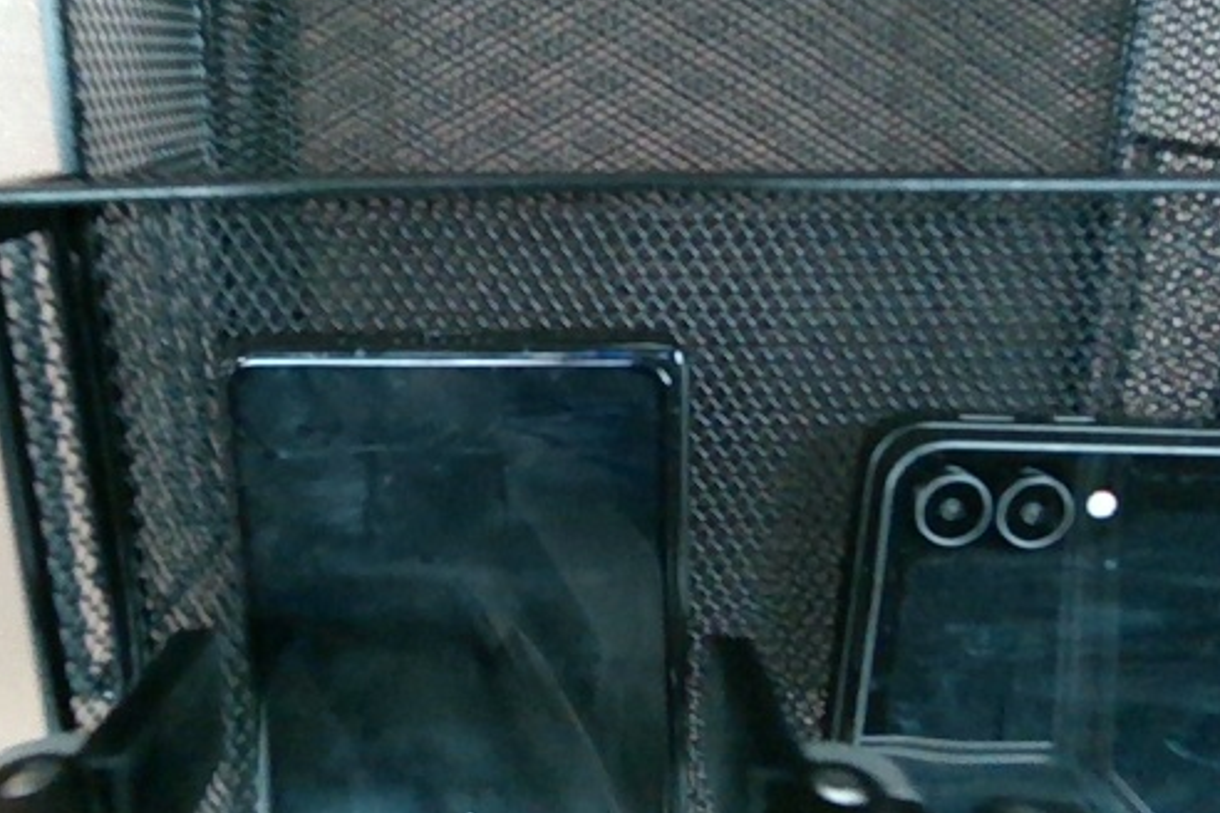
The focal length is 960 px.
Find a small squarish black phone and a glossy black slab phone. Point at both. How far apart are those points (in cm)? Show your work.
Small squarish black phone: pixel (1077, 588), depth ≈ 15.5 cm
Glossy black slab phone: pixel (459, 514), depth ≈ 15.2 cm
Offset across the image ≈ 10.1 cm
Depth offset = 15.5 - 15.2 = 0.3 cm
Total distance = √(offset across the image² + depth offset²) = √(10.1² + 0.3²) = 10.1 cm
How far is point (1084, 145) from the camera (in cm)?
27.6
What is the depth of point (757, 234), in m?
0.277
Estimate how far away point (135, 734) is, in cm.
12.1
